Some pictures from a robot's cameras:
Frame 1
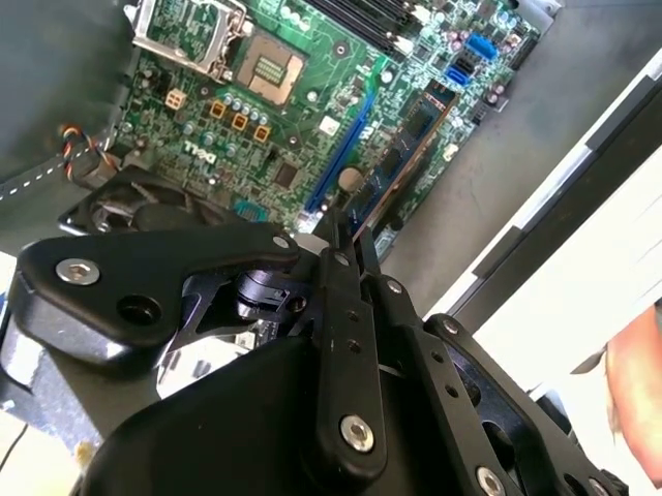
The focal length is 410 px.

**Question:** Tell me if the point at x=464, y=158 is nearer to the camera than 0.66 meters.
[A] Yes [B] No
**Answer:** A

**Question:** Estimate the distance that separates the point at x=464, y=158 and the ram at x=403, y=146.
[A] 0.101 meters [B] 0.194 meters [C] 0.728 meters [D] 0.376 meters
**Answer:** B

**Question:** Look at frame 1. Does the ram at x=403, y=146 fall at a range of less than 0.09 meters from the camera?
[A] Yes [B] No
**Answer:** B

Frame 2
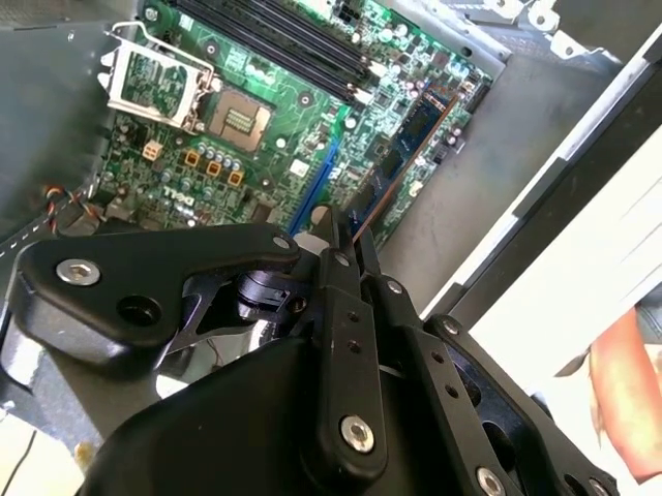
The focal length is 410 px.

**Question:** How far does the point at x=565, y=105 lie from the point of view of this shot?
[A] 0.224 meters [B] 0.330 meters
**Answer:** A

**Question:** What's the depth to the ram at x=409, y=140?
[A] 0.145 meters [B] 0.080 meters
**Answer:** A

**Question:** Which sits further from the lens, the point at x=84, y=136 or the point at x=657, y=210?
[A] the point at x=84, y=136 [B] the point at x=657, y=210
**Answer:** B

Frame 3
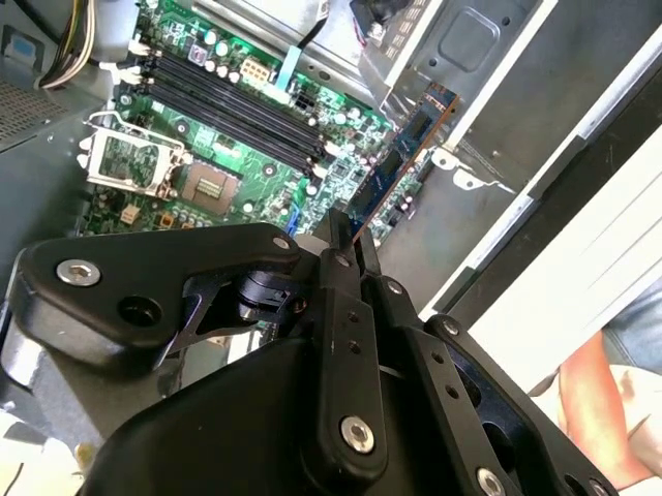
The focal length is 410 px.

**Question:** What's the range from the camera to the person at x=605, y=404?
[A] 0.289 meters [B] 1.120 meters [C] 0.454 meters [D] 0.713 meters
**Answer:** D

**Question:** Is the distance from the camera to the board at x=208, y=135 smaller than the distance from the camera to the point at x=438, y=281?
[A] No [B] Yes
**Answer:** A

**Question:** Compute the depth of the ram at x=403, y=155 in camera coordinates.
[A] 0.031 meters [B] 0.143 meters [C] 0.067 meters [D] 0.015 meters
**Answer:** B

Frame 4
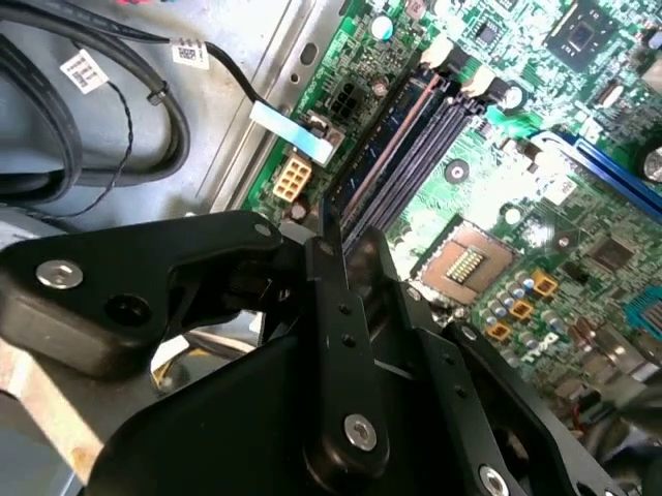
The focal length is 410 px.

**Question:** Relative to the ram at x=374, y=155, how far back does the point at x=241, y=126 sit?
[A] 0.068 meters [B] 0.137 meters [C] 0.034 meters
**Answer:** C

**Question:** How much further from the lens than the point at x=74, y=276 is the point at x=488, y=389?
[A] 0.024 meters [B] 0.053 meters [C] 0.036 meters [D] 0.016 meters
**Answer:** C

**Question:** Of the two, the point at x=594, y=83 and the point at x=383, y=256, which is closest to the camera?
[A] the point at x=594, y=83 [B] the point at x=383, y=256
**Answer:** B

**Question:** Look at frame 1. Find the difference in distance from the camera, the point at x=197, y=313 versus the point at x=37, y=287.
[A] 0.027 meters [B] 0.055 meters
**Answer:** A

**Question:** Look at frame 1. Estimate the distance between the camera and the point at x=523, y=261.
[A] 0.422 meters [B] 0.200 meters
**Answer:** B

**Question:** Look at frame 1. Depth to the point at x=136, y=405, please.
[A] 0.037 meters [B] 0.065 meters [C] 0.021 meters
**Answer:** B

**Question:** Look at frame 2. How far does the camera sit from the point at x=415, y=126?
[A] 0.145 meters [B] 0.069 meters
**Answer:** A

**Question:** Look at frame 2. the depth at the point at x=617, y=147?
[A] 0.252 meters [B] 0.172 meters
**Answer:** B

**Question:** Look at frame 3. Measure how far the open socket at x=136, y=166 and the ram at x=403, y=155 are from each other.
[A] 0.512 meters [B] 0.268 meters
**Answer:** B

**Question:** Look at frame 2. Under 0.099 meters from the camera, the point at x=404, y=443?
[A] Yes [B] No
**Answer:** A

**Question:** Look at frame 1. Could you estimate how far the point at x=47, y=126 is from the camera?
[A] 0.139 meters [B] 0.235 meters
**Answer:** B

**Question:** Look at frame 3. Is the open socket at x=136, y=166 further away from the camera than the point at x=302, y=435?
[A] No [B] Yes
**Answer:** B

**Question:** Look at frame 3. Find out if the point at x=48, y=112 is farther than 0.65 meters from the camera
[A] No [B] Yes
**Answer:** A

